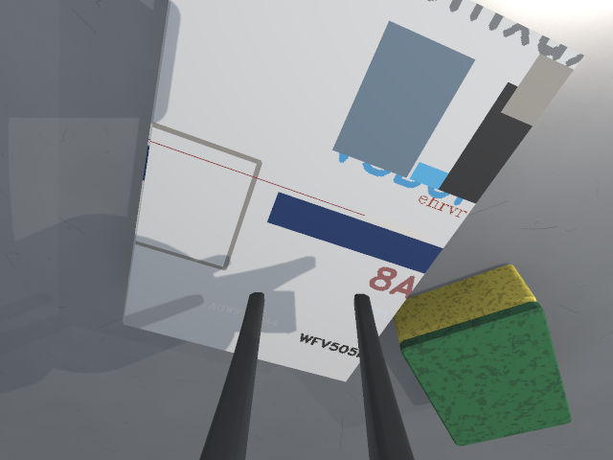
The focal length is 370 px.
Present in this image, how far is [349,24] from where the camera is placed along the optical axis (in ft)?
0.35

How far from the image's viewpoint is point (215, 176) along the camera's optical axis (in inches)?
5.29

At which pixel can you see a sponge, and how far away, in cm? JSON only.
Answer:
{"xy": [484, 356], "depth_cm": 17.1}

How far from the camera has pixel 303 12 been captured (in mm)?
105

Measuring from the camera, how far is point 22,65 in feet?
0.45

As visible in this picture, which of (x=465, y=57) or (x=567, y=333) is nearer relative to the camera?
(x=465, y=57)

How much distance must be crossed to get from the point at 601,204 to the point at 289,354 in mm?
157

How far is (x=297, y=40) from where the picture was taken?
0.358 feet

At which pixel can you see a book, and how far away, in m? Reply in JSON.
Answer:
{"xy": [321, 161], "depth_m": 0.130}

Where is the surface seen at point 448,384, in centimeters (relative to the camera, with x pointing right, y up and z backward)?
(7.0, -7.6, -18.3)

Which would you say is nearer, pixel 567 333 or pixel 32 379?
pixel 567 333

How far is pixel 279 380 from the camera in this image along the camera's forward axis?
0.24 metres

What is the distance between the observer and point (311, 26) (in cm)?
10.7

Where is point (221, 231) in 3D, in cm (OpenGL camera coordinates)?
(-3.3, -0.1, -14.8)

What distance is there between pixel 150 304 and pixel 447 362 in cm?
14.0

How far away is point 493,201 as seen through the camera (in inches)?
6.36

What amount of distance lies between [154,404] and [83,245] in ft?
0.44

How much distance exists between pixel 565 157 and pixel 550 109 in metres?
0.02

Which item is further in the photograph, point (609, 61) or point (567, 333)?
point (567, 333)
